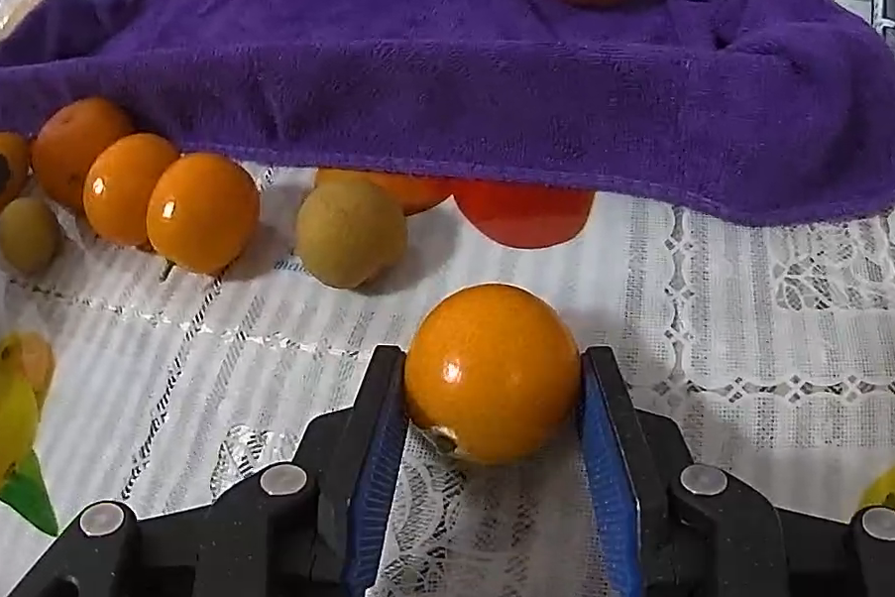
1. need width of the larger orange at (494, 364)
31 millimetres
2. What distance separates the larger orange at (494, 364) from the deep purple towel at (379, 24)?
162 millimetres
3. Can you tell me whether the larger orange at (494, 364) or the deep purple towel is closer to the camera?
the larger orange
